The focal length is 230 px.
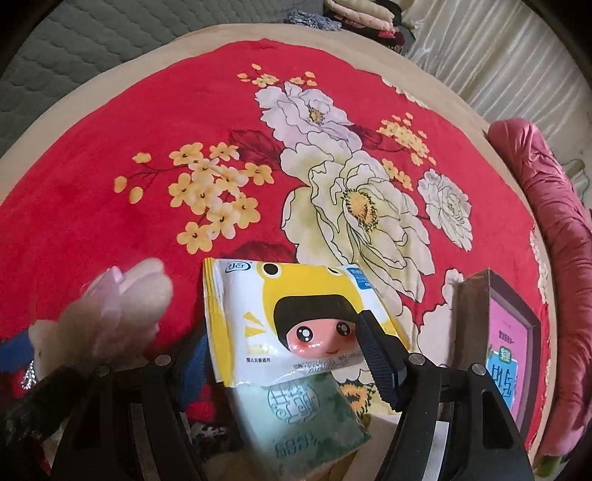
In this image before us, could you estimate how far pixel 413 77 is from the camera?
587 mm

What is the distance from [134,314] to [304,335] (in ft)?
0.261

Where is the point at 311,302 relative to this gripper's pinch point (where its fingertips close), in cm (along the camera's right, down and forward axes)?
(1.0, -1.0, -0.6)

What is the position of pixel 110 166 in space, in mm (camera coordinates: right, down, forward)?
(-152, -72, 135)

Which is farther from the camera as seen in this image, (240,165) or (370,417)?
(240,165)

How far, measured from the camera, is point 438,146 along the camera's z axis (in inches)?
11.64

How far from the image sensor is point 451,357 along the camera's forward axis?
0.490 feet

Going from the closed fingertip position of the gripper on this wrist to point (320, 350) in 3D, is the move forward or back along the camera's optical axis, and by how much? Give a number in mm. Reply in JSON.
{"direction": "back", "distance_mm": 24}

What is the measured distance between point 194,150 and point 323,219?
122 millimetres

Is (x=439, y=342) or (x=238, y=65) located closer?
(x=439, y=342)

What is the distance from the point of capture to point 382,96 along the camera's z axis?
0.316m

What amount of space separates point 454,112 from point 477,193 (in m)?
0.558

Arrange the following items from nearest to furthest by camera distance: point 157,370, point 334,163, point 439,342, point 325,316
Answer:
point 157,370, point 325,316, point 439,342, point 334,163

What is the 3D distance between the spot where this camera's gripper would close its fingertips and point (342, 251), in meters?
0.064

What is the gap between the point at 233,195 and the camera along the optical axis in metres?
0.159

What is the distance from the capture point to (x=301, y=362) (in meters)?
0.098

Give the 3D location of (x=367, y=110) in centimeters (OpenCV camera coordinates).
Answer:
(11.2, -21.3, 27.9)

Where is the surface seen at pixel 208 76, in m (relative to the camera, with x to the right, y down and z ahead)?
(-0.112, -0.235, 0.222)

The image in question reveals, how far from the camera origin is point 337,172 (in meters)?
0.205

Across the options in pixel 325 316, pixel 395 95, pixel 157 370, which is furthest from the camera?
pixel 395 95

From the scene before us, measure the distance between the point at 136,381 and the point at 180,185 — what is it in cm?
13.3

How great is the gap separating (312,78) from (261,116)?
15.7 centimetres

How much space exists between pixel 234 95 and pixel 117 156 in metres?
0.152

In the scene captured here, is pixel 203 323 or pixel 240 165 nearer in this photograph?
pixel 203 323

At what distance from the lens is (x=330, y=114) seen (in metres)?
0.249

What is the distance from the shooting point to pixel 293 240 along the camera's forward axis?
15.7 cm

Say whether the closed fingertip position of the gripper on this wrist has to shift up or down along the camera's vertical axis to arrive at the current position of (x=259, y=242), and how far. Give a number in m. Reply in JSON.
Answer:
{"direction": "up", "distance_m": 0.043}
